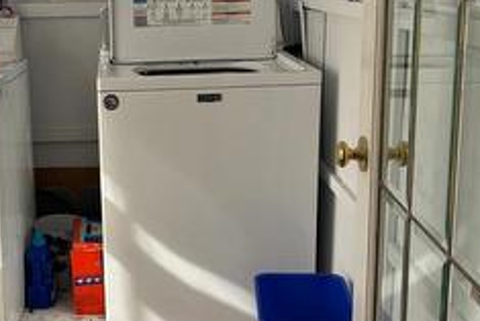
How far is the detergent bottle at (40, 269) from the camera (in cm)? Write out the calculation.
Opposite edges: (39, 229), (41, 310)
Actual size: about 31.4 cm
Size in pixels = sqrt((41 - 39)^2 + (310 - 229)^2) = 81 px
Focal length: about 710 px
Depth = focal length * actual size / size in pixels = 710 * 31.4 / 81 = 275.2 cm
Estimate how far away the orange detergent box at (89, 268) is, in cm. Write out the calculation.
Opposite edges: (85, 219), (87, 317)
Actual size: about 36.5 cm
Size in pixels = sqrt((87 - 85)^2 + (317 - 219)^2) = 98 px
Depth = focal length * actual size / size in pixels = 710 * 36.5 / 98 = 264.4 cm
